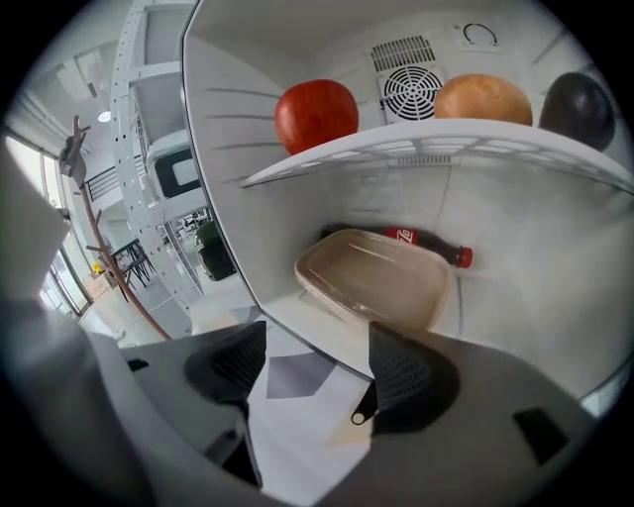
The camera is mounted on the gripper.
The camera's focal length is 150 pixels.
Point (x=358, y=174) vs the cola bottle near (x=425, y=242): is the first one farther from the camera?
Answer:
yes
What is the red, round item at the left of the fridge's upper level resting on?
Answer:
It is resting on the white wire shelf.
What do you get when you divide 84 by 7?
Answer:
Dividing 84 by 7 gives 12.
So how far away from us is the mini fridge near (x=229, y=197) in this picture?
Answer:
15 cm
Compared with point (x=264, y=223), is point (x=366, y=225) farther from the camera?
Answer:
yes
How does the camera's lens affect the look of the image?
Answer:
It gives a wide fisheye view with curved lines and dark, rounded corners.
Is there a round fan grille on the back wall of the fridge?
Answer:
Yes, there is.
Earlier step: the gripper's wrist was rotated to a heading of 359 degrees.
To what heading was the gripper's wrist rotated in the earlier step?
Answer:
It was rotated to a heading of 359 degrees.
